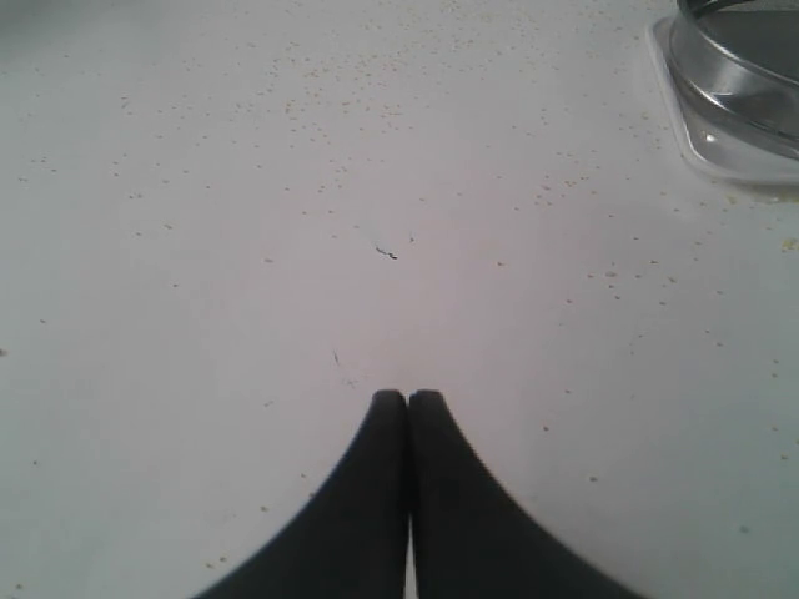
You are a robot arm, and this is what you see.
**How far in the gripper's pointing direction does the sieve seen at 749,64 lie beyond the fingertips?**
~0.245 m

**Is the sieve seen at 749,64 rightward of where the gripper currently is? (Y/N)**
Y

